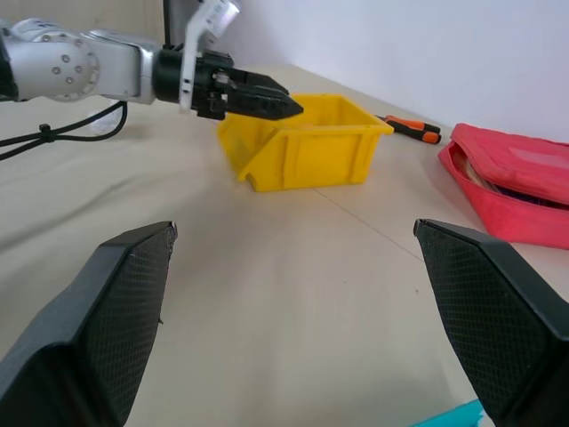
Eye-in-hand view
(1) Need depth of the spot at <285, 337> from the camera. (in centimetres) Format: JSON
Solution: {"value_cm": 24.9}
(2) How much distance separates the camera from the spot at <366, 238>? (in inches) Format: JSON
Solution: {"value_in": 14.4}
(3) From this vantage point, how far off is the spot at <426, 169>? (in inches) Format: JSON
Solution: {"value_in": 20.6}
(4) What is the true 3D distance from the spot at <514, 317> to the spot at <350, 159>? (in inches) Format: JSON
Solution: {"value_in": 14.5}
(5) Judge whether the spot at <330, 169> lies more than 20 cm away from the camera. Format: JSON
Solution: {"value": true}
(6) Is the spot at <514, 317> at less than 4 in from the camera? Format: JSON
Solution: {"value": true}
